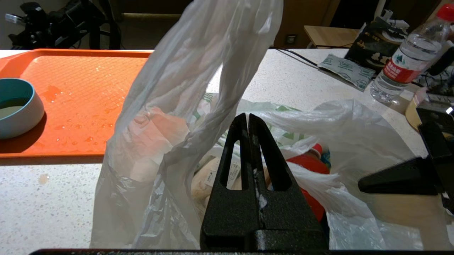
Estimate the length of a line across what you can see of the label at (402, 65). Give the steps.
Real size ≈ 6.6 cm
Opposite edges: (392, 58), (417, 76)
Size in pixels = sqrt((417 - 392)^2 + (76 - 58)^2) = 31 px
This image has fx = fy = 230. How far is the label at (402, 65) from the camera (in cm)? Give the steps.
Depth = focal length * real size / size in pixels = 230 * 6.6 / 31 = 49.0 cm
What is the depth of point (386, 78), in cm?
52.6
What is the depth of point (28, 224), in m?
0.313
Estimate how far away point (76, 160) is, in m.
0.380
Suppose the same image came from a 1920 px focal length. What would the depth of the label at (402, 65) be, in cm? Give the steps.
Depth = focal length * real size / size in pixels = 1920 * 6.6 / 31 = 408.8 cm
